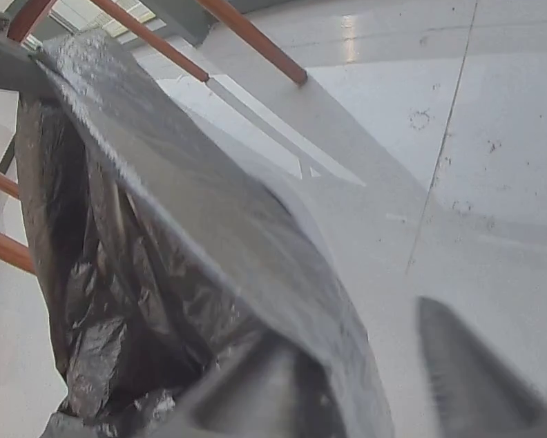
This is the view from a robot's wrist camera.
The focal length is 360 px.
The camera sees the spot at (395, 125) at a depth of 424 millimeters.
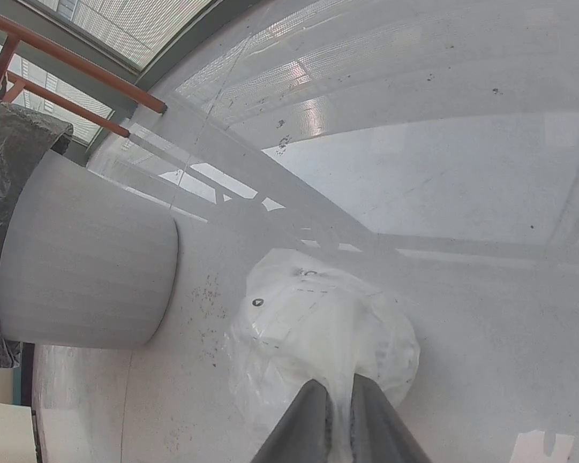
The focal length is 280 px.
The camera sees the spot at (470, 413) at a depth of 91 millimeters.
